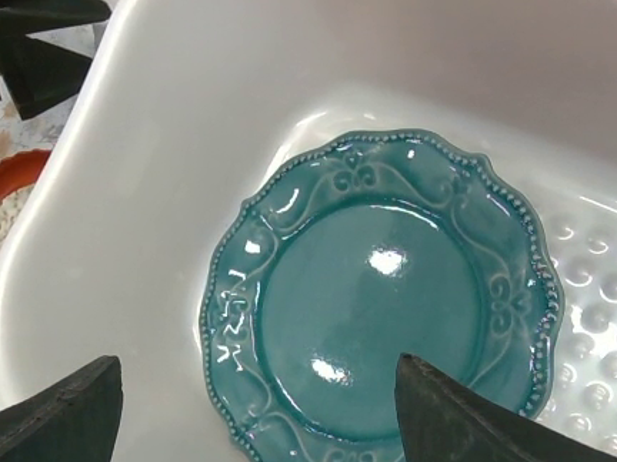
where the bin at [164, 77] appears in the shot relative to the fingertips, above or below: above
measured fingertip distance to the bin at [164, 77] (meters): 0.213
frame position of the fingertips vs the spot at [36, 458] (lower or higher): higher
